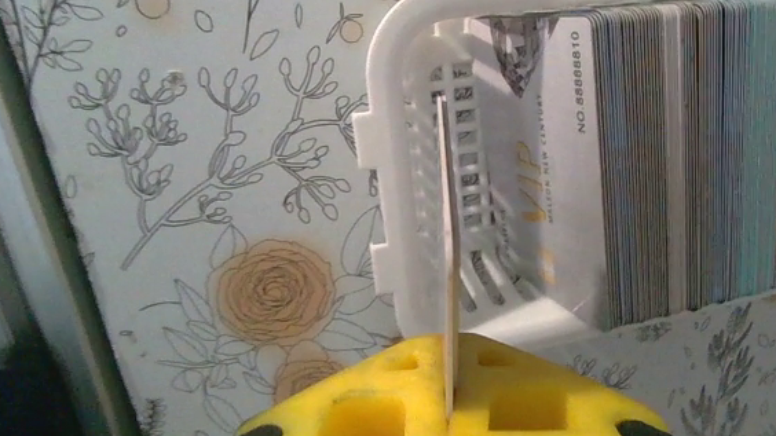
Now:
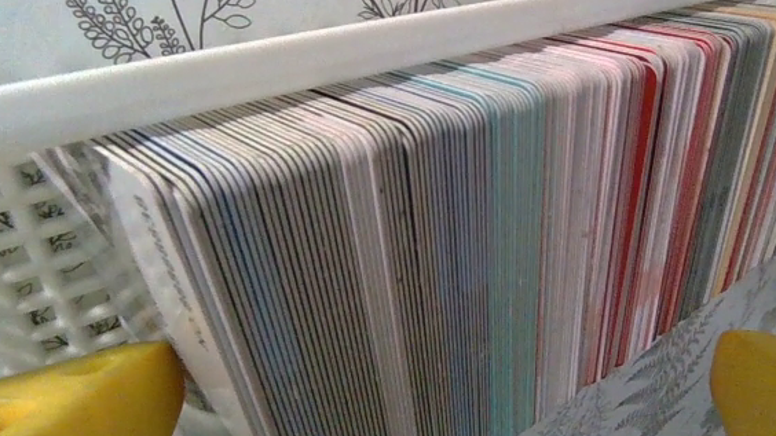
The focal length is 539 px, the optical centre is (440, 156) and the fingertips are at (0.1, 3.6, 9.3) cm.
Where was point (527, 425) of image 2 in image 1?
[768, 284]
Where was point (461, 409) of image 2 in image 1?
[719, 236]
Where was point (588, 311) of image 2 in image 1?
out of view
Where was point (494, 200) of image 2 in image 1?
[750, 67]
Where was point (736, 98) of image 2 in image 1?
out of view
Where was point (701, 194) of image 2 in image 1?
out of view
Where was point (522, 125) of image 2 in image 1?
[770, 16]
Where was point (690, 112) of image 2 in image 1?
out of view
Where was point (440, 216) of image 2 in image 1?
[715, 69]
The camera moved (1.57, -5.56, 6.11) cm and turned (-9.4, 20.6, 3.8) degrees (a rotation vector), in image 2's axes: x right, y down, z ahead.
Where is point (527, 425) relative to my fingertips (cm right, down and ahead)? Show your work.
Match in image 1: (768, 284)
Lens distortion: small
Without the rotation = (768, 284) rotated by (9.4, -20.6, -3.8) degrees = (542, 169)
Shift in y = 169 - 425 = -256 px
Pixels from centre = 169 - 156 = 13 px
Depth = (focal length · move down - pixels from centre · move ahead) / shift = (539 · (-5.56) - 13 · 6.11) / (-256) = (-2996.84 - 79.43) / (-256) = -3076.27 / (-256) = 12.0 cm
Right of the camera = (x - centre x) · depth / focal length = (527 - 440) · 12.0 / 539 = 1.9 cm
Down from the camera = (y - centre y) · depth / focal length = (425 - 156) · 12.0 / 539 = 6.0 cm
From the fingertips = (right, down, depth) - fingertips = (1.9, 6.0, 12.0) - (0.1, 3.6, 9.3) = (1.8, 2.4, 2.7) cm
If I closed now, would that point be between the fingertips? no
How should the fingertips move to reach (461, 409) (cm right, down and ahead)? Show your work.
Match in image 1: (719, 236)
Lens distortion: small
Without the rotation = (719, 236) rotated by (9.4, -20.6, -3.8) degrees = (504, 132)
Shift in y = 132 - 409 = -277 px
Pixels from centre = 132 - 156 = -24 px
Depth = (focal length · move down - pixels from centre · move ahead) / shift = (539 · (-5.56) - (-24) · 6.11) / (-277) = (-2996.84 - (-146.64)) / (-277) = -2850.2 / (-277) = 10.3 cm
Right of the camera = (x - centre x) · depth / focal length = (461 - 440) · 10.3 / 539 = 0.4 cm
Down from the camera = (y - centre y) · depth / focal length = (409 - 156) · 10.3 / 539 = 4.8 cm
From the fingertips = (right, down, depth) - fingertips = (0.4, 4.8, 10.3) - (0.1, 3.6, 9.3) = (0.3, 1.2, 1.0) cm
If I closed now, would that point be between the fingertips? maybe
